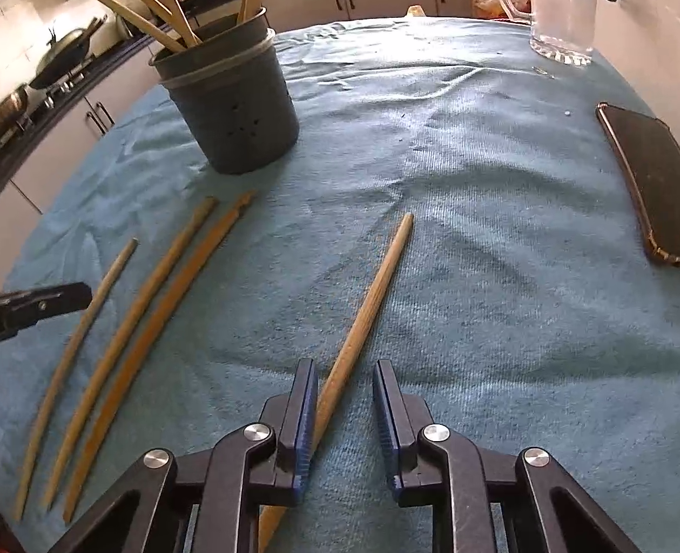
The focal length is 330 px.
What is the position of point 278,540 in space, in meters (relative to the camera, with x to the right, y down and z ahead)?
(-0.024, 0.103, 0.098)

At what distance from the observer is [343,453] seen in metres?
0.115

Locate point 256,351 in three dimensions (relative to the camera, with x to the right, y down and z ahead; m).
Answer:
(-0.038, 0.034, 0.146)

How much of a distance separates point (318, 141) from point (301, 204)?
0.210ft

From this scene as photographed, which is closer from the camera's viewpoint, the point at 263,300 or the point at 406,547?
the point at 406,547

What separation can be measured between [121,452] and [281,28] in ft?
5.275

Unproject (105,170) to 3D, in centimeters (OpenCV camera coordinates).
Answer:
(-27.9, -12.7, 30.8)

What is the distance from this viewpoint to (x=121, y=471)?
122 mm

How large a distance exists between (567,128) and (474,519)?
0.253 meters

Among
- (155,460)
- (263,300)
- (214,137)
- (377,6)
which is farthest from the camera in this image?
(377,6)

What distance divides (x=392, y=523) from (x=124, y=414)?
144 mm

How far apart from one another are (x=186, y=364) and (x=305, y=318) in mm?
66

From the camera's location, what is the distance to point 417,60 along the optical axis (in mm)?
276

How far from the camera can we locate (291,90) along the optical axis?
0.284 metres

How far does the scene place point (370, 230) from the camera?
170mm

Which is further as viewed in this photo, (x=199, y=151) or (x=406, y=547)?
(x=199, y=151)

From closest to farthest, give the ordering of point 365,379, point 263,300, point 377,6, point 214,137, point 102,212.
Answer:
point 365,379
point 263,300
point 214,137
point 102,212
point 377,6

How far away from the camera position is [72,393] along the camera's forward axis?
154 millimetres

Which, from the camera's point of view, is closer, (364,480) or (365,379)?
(364,480)

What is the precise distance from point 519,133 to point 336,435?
215 millimetres

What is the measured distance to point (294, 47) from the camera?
37.2cm

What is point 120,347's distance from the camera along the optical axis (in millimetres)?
162

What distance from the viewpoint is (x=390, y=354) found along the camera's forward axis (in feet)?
0.435
